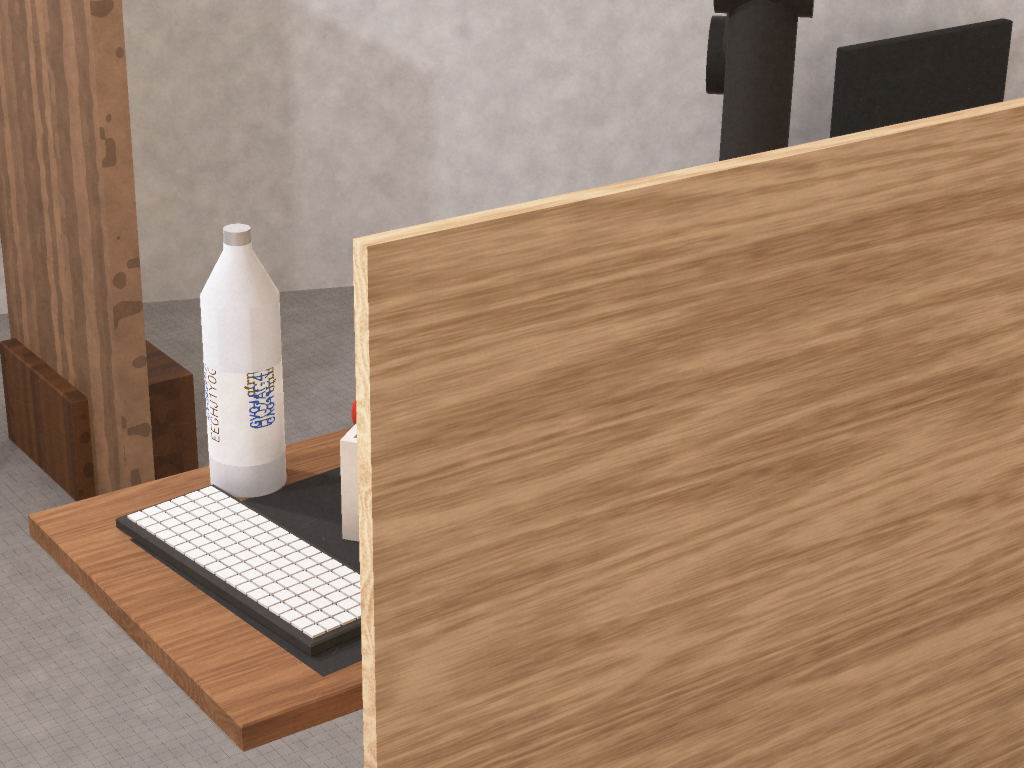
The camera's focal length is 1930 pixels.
1. does the bottle located at (243, 371) sit closer to the lens than the point at (197, 446) does
Return JSON.
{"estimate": true}
2. Going by depth from the camera, is the keyboard located at (254, 565) the nearer one relative to the point at (577, 331)? Return JSON.
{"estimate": false}
3. Could you work out the distance between the point at (273, 366) and the point at (70, 247) (m)? A rough figure will do. Return JSON.
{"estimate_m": 1.8}
4. How far would I have to move to get from the bottle located at (243, 371) to the point at (577, 331) in a straight line (m)? A rough figure will do. Return JSON.
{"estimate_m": 0.7}
5. Need to know if the point at (129, 322) is further from the camera than the point at (273, 366). Return JSON.
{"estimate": true}
6. Please identify which of the point at (70, 247) and the point at (242, 473) is nearest the camera. Return JSON.
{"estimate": "point at (242, 473)"}
7. depth from camera for the point at (262, 514)
(in m) A rough figure will do. Return JSON.
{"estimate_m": 2.1}
8. In three-dimensional space, how far apart are the point at (129, 322) and the point at (197, 446) (m)? A rough figure will do. Return JSON.
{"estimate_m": 0.6}
